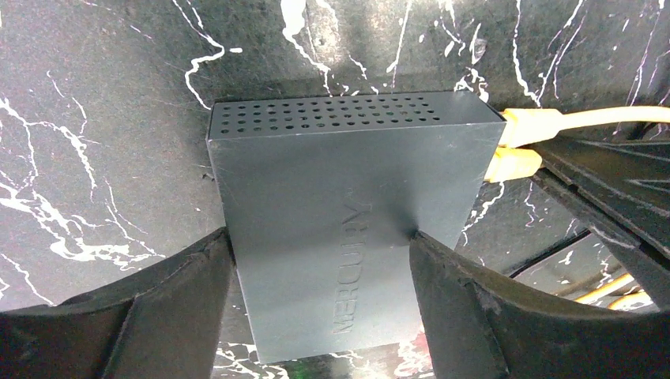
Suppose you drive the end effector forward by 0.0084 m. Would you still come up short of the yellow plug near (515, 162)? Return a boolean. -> True
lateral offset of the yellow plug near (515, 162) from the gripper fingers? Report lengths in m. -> Something like 0.081 m to the right.
